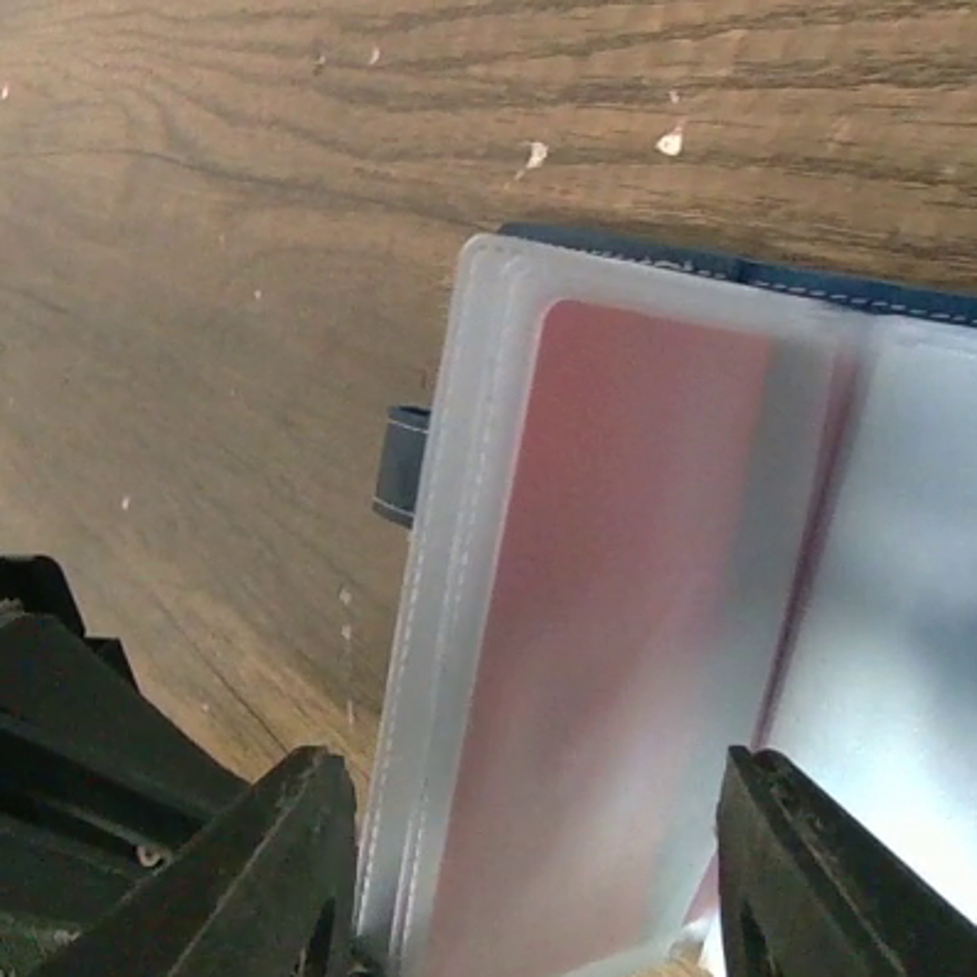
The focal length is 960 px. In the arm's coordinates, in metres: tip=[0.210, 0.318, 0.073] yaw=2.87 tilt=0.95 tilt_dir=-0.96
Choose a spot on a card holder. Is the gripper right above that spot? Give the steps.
Card holder: at (965, 567)
Spot straight below the gripper: (807, 747)
Offset right in the image ≈ 0.022 m
Offset up in the image ≈ 0.024 m
Image right, in the arm's axes = (cos(yaw), sin(yaw)) = (cos(2.87), sin(2.87)) = (-0.963, 0.268)
Image up, in the arm's axes = (-sin(yaw), cos(yaw)) = (-0.268, -0.963)
Move = offset right · image right + offset up · image up = 0.022 · (-0.963, 0.268) + 0.024 · (-0.268, -0.963) = (-0.028, -0.017) m
Goal = tip + move = (0.210, 0.318) + (-0.028, -0.017) = (0.182, 0.301) m
Length of the move = √((-0.028)² + (-0.017)²) = 0.033 m
Lined up (within 0.02 m)? 0.033 ≥ 0.02, so no
